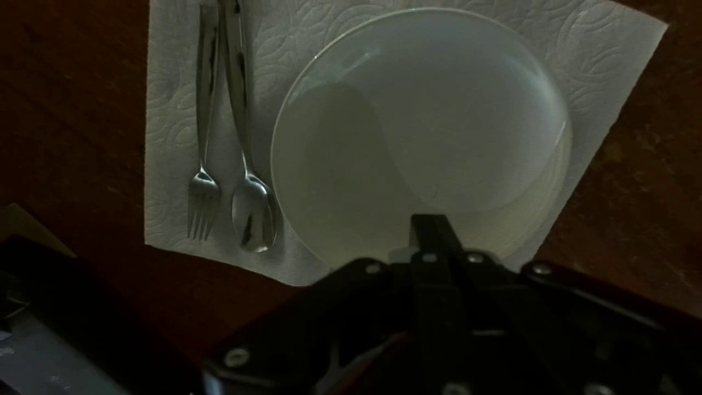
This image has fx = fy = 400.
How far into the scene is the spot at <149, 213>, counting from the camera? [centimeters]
approximately 34.5 centimeters
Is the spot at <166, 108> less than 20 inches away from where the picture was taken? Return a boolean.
true
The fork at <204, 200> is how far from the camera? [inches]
approximately 13.3 inches
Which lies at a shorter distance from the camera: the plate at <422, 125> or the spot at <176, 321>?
the plate at <422, 125>
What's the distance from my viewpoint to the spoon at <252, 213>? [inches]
approximately 13.3 inches
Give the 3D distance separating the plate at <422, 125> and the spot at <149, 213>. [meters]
approximately 0.240 meters
